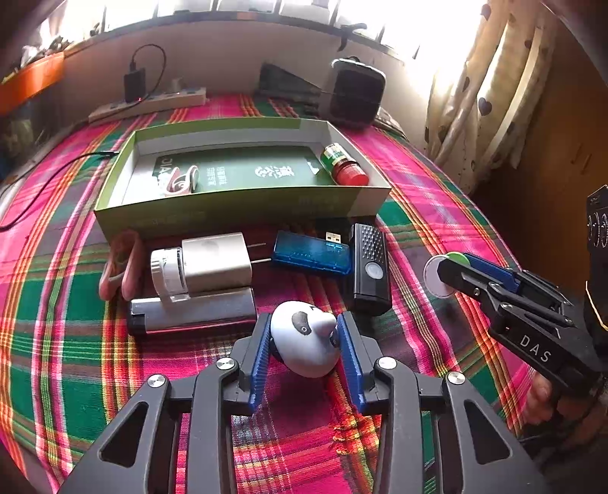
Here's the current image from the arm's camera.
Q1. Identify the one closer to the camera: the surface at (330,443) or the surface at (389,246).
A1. Between the surface at (330,443) and the surface at (389,246), the one closer to the camera is the surface at (330,443).

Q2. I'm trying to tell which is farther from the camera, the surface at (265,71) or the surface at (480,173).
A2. When the surface at (265,71) and the surface at (480,173) are compared by camera distance, the farther is the surface at (480,173).

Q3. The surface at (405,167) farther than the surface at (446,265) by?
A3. Measured from the camera, the surface at (405,167) sits behind the surface at (446,265) by 190 mm.

